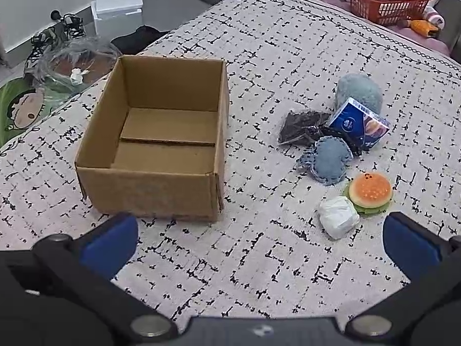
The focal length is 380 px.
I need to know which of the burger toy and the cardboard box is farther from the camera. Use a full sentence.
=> Between the burger toy and the cardboard box, the greater distance from the camera belongs to the cardboard box.
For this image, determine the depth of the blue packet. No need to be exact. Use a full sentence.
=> The z-distance from the camera to the blue packet is 51 centimeters.
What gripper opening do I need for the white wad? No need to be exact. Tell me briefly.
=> The white wad measures 5 centimeters across.
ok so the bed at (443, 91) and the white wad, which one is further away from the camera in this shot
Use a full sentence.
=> Looking at the bed and the white wad, the one further back is the bed.
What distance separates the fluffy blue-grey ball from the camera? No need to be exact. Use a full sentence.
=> The fluffy blue-grey ball lies at roughly 53 centimeters from the camera.
